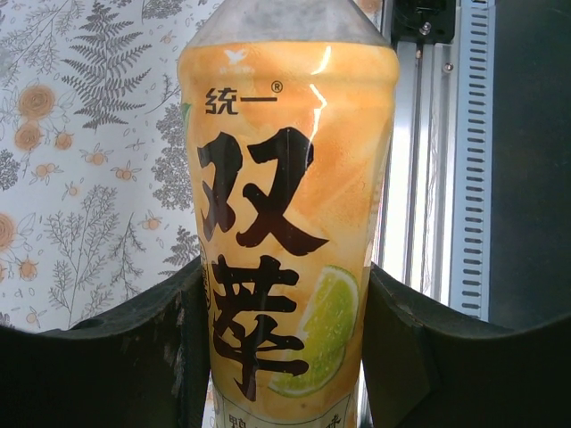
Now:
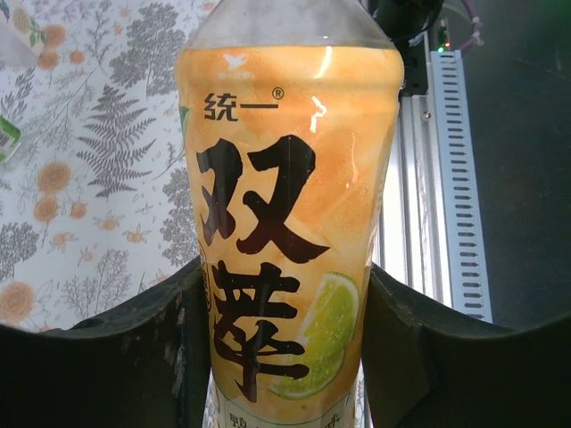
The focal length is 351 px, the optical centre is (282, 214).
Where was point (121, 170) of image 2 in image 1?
[111, 101]
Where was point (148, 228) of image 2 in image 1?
[139, 166]
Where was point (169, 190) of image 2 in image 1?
[163, 126]
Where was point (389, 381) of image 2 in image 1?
on the gripper
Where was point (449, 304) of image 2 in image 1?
[447, 269]
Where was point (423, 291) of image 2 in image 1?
[422, 253]
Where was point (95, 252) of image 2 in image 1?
[81, 187]
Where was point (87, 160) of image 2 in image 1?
[74, 86]
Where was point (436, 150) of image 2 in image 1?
[454, 107]
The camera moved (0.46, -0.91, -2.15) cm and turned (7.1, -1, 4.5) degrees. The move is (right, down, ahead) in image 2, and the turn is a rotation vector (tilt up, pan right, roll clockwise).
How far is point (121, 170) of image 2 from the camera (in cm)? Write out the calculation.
Same point in image 1: (111, 101)
Lens distortion: small
Without the rotation = (111, 101) rotated by (-7.1, 1, -4.5) degrees = (117, 161)
Disparity in y = 161 - 170 = -9 px, too small to triangulate
Depth ~ 42.0 cm
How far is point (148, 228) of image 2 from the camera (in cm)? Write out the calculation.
Same point in image 1: (139, 166)
Lens distortion: small
Without the rotation = (139, 166) rotated by (-7.1, 1, -4.5) degrees = (146, 221)
Disparity in y = 221 - 228 = -7 px, too small to triangulate
Depth ~ 39.9 cm
